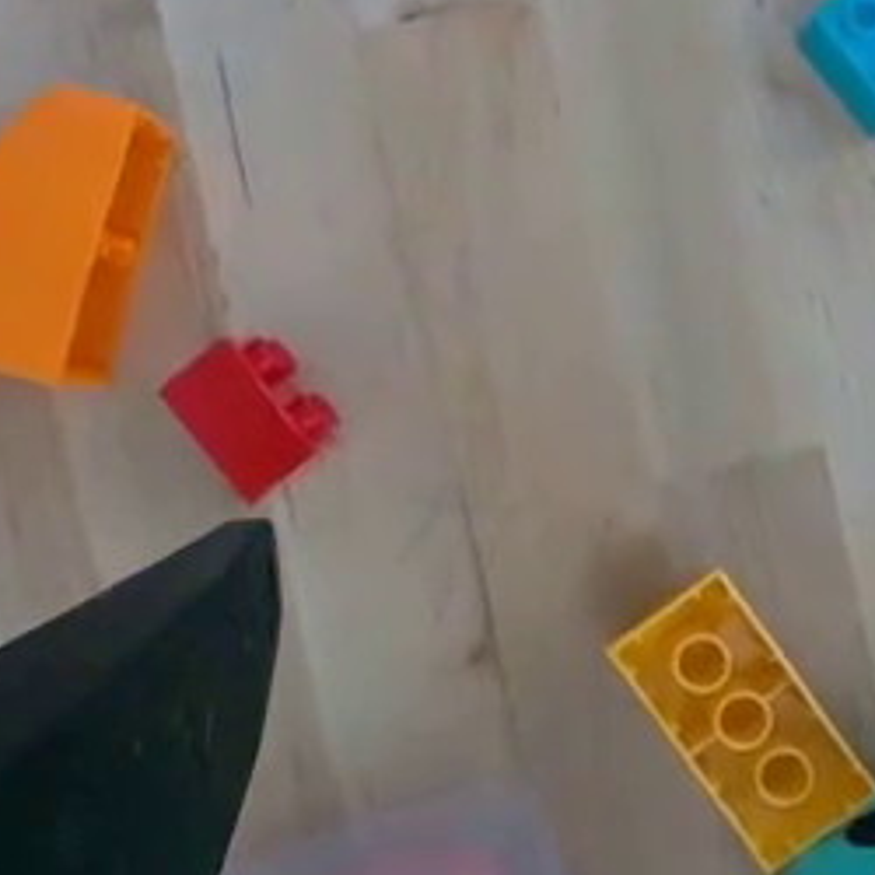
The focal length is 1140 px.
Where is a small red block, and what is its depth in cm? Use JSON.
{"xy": [246, 418], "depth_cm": 24.4}
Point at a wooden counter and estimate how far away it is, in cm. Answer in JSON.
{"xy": [488, 288], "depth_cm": 27.8}
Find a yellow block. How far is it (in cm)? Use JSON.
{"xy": [743, 705], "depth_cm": 26.1}
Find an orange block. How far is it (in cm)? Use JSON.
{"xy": [40, 236], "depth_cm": 24.3}
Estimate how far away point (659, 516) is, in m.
0.28
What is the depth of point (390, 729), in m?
0.28
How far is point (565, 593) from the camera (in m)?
0.28
